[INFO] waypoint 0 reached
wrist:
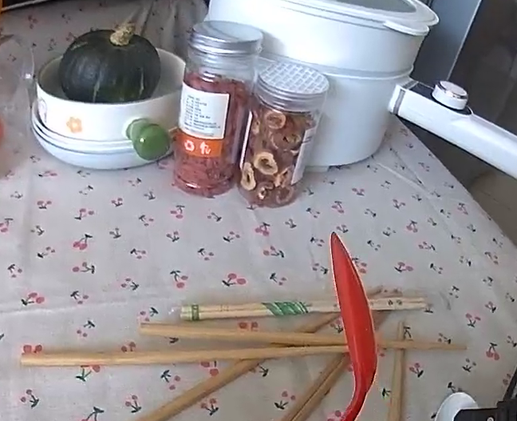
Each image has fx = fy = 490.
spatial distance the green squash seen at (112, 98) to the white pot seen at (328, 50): 19.6 centimetres
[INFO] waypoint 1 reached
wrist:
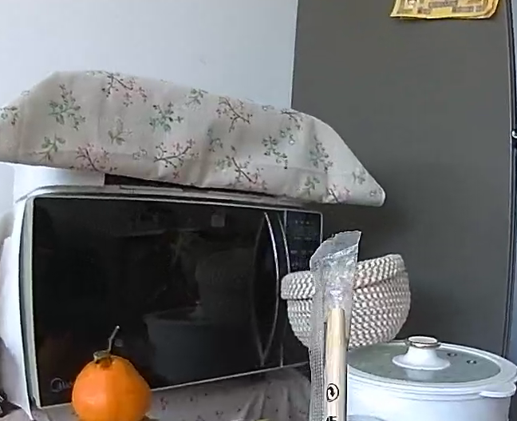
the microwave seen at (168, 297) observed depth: 63.1 centimetres
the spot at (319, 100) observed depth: 110.0 centimetres
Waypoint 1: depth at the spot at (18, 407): 57.3 centimetres
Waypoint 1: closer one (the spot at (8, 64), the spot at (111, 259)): the spot at (111, 259)
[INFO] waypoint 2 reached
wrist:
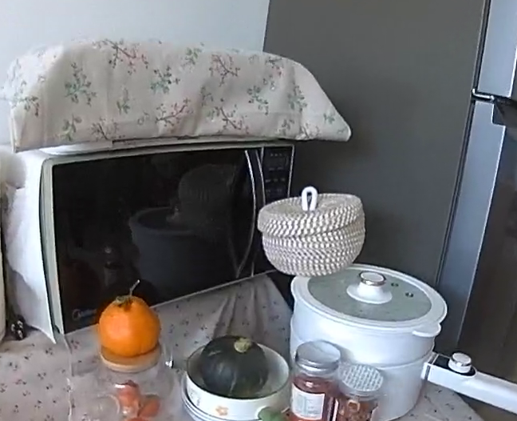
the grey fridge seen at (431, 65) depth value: 87.8 centimetres
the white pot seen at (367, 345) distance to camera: 62.8 centimetres
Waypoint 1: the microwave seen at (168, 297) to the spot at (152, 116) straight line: 23.4 centimetres
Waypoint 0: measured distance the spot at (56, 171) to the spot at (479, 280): 41.6 centimetres
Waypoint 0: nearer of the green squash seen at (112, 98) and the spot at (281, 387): the spot at (281, 387)
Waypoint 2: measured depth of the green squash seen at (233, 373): 65.0 centimetres
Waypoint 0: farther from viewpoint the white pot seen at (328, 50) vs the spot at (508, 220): the spot at (508, 220)
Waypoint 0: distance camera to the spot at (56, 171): 44.8 centimetres
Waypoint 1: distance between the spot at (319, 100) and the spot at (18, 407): 86.3 centimetres
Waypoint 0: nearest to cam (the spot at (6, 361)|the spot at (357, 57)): the spot at (6, 361)
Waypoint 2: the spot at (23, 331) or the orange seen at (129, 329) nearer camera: the orange seen at (129, 329)
